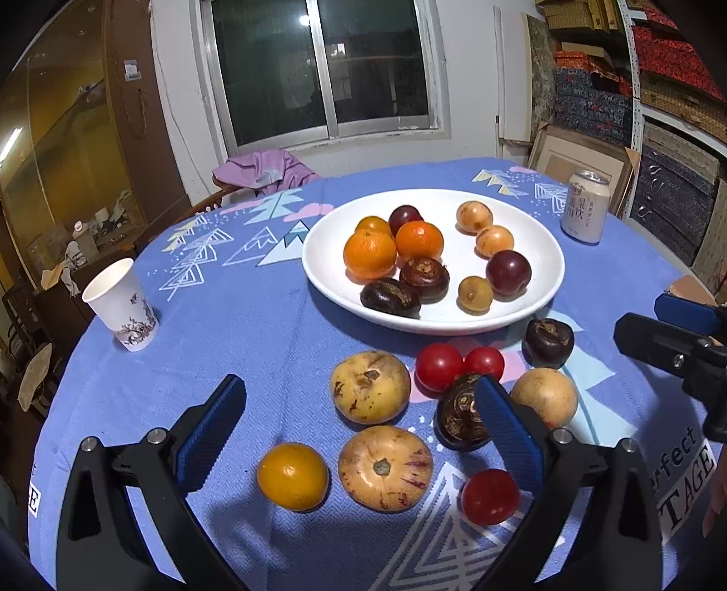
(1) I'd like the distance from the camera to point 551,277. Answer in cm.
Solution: About 19.5 centimeters.
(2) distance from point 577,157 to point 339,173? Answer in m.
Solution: About 1.171 meters.
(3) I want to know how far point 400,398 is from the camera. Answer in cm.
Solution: About 14.2 centimeters.
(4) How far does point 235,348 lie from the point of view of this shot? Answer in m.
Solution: About 0.218 meters.
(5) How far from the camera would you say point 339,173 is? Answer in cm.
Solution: About 126.8 centimeters.
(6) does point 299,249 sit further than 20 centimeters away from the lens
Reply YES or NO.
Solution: YES.
